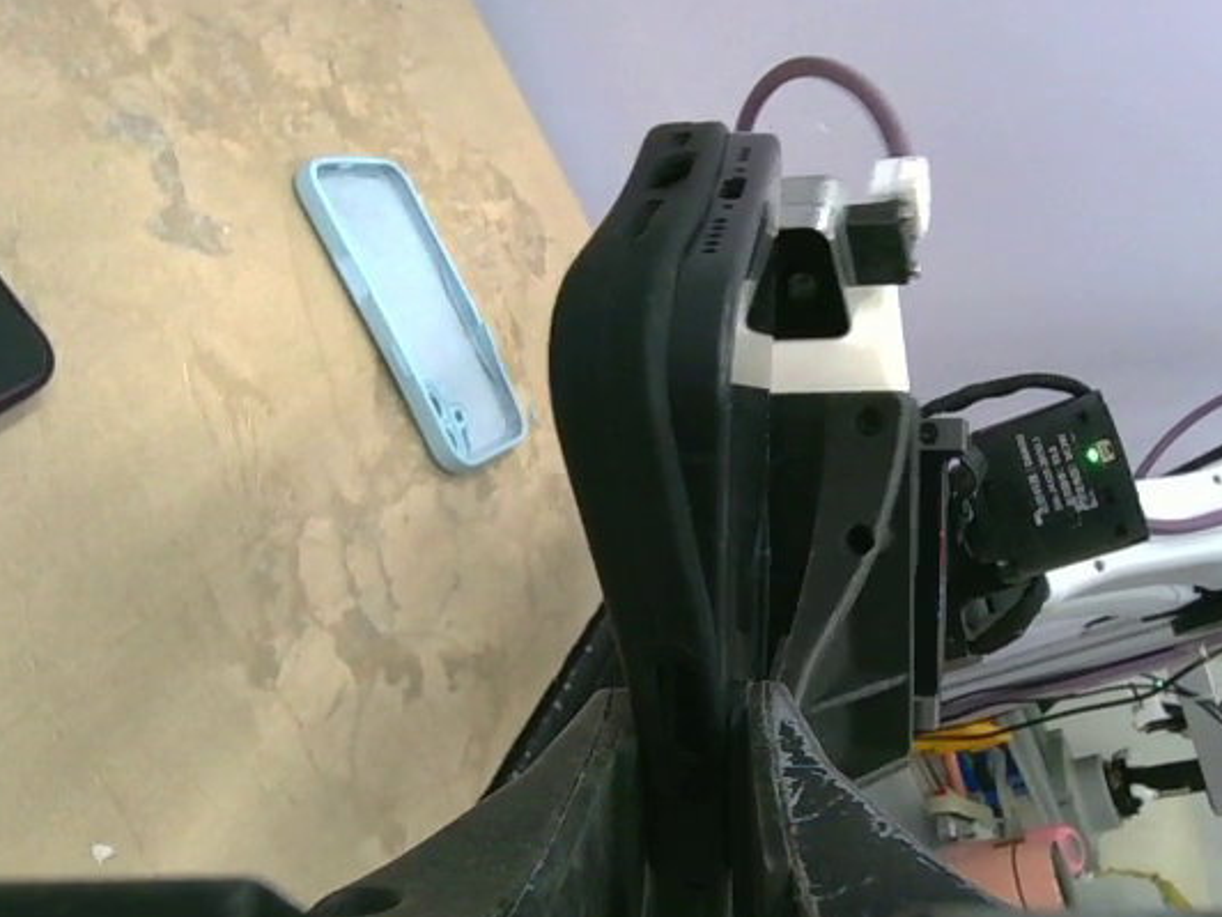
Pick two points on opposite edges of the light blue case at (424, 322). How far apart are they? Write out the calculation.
Real span ≈ 15.5 cm
Edges: (338, 157), (494, 456)
Apparent span = √((494 - 338)² + (456 - 157)²) = 337 px
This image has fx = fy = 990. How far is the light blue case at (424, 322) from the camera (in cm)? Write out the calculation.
Distance = focal length × real span / apparent span = 990 × 15.5 / 337 = 45.5 cm
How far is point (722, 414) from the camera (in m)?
0.094
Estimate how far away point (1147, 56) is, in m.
0.603
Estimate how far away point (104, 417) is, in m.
0.312
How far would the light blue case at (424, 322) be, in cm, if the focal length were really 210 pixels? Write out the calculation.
Distance = focal length × real span / apparent span = 210 × 15.5 / 337 = 9.7 cm
